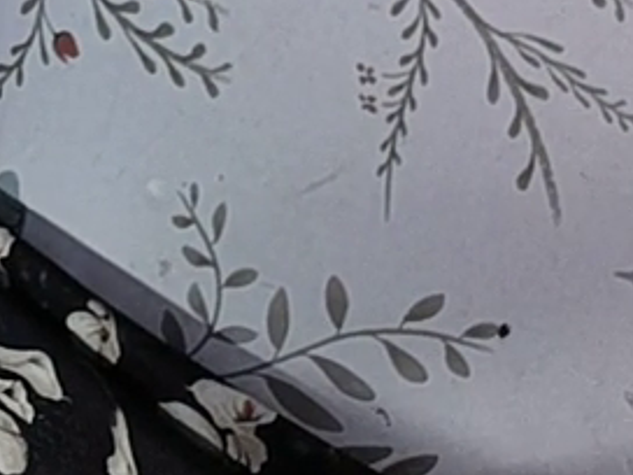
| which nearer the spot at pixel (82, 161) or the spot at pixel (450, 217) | the spot at pixel (450, 217) |
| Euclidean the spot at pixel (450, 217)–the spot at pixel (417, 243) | 0.2in |
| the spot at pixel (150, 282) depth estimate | 4.9in |
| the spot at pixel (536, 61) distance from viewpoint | 3.7in |
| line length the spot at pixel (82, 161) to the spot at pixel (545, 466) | 3.4in |
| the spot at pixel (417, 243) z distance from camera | 4.0in |
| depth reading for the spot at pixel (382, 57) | 4.0in |
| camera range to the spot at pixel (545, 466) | 3.8in |
